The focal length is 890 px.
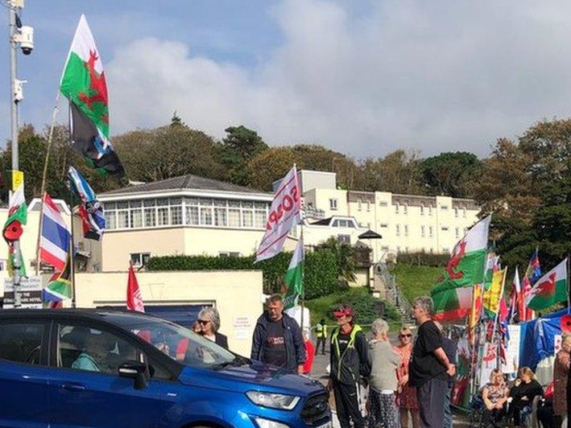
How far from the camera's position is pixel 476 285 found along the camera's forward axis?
15.8 meters

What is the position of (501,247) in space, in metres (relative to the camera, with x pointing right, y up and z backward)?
(13.83, -2.14, -57.62)

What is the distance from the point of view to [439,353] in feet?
31.9

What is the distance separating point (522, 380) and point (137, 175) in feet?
219

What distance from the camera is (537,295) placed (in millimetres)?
23750

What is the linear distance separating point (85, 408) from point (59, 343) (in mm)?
737

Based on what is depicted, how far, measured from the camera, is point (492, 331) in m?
17.5

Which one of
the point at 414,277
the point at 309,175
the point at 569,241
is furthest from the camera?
the point at 309,175

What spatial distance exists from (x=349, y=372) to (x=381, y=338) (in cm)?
72

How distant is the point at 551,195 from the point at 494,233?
490 centimetres

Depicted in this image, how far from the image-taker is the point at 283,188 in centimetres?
1792

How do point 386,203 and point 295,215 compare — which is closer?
point 295,215

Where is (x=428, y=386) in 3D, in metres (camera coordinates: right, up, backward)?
(1.56, -1.89, -9.78)

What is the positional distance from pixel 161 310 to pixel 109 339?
63.9 feet

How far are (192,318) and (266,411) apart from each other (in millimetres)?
19311

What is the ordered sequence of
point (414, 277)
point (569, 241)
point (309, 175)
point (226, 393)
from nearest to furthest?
point (226, 393)
point (569, 241)
point (414, 277)
point (309, 175)

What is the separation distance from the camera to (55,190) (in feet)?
225

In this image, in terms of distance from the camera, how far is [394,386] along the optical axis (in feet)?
37.9

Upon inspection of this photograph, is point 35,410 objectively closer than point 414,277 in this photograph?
Yes

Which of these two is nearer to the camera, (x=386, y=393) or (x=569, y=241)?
(x=386, y=393)

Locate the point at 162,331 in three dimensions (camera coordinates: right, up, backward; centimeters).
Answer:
(-122, -117, -877)

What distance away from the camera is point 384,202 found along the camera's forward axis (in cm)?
8008

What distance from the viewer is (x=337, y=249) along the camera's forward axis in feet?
187
